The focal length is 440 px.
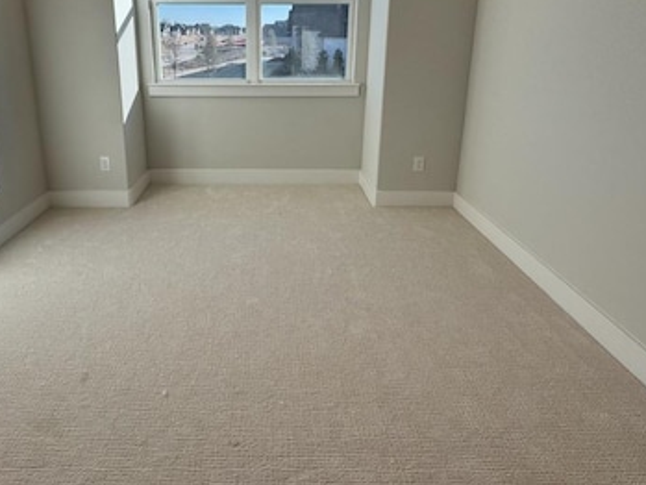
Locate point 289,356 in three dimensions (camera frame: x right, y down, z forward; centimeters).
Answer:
(-16, 45, 197)

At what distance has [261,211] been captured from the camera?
338cm

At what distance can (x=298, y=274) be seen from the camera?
2.58m

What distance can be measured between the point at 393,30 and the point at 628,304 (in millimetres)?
2151

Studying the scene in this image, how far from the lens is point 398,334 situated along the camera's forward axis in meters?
2.17

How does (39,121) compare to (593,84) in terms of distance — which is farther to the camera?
(39,121)

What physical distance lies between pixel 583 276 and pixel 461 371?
833 millimetres

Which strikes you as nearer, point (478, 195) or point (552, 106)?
point (552, 106)

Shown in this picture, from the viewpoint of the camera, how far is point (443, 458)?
161 centimetres

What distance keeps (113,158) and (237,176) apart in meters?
1.10

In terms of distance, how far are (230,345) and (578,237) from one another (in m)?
1.74

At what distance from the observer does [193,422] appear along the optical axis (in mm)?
1628

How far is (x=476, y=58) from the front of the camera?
10.2 ft

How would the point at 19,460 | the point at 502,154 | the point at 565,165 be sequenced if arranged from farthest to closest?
the point at 502,154 > the point at 565,165 > the point at 19,460

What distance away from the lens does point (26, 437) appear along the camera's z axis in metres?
1.50

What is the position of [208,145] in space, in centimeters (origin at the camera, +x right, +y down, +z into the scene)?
(-105, -89, 374)

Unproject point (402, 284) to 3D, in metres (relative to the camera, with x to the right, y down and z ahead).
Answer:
(0.41, 0.19, 2.57)

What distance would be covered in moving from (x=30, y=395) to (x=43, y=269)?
1.04 m

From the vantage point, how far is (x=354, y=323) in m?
2.22

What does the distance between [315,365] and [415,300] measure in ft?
2.41

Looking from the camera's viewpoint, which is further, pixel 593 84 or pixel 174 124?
pixel 174 124

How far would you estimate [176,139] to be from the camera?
3690mm

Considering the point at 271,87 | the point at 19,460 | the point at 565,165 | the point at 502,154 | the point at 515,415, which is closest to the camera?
the point at 19,460
